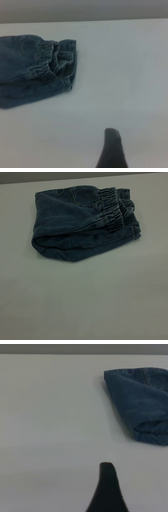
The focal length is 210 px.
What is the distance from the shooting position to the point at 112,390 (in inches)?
23.62

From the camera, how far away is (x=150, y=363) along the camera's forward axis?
0.75 meters

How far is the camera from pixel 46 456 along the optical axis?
482 mm

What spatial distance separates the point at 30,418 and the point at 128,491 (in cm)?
28.9

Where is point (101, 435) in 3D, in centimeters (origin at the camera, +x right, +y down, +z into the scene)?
(4.4, 2.0, 53.7)

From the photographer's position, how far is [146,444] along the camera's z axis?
0.54 metres

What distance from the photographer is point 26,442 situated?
49.6 cm

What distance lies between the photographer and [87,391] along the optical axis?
0.62 metres

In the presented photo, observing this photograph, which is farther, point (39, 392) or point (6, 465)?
point (39, 392)

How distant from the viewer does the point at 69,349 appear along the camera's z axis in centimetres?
74.7

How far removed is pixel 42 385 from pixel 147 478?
376mm

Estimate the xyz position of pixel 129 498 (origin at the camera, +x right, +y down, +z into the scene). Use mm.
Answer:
(94, 147, 450)

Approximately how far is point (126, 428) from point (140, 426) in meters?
0.05

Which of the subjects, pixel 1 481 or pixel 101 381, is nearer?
pixel 1 481

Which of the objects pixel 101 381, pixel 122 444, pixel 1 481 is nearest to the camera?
pixel 1 481

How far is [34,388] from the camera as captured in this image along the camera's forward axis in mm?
602

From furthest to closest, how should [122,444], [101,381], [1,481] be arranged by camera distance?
1. [101,381]
2. [122,444]
3. [1,481]

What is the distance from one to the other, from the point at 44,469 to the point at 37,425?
0.392ft

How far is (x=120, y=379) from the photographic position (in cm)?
59.8

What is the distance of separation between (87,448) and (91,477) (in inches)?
2.86

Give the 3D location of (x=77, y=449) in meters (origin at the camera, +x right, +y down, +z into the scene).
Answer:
(-0.015, 0.052, 0.503)

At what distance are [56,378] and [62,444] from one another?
0.23 metres

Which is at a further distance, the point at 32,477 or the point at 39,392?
the point at 39,392
